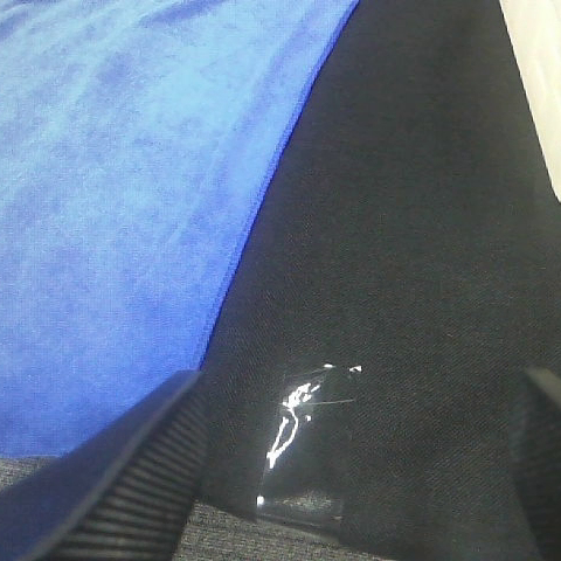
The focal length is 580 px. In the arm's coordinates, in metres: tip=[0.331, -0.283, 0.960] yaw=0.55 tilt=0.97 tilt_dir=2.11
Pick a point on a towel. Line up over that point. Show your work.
Towel: at (115, 198)
Spot straight below the gripper: below the picture
Error right in the picture ≈ -0.160 m
Error up in the picture ≈ 0.229 m
Picture right, in the arm's axes = (cos(yaw), sin(yaw)) = (cos(0.55), sin(0.55)) = (0.853, 0.523)
Picture up, in the arm's axes = (-sin(yaw), cos(yaw)) = (-0.523, 0.853)
Move = error right * picture right + error up * picture up = -0.160 * (0.853, 0.523) + 0.229 * (-0.523, 0.853) = (-0.256, 0.112) m
Goal = tip + move = (0.331, -0.283) + (-0.256, 0.112) = (0.075, -0.171) m
Distance to move = sqrt((-0.256)^2 + 0.112^2) = 0.279 m
Lined up already (within 0.02 m)? 0.279 >= 0.02, so no
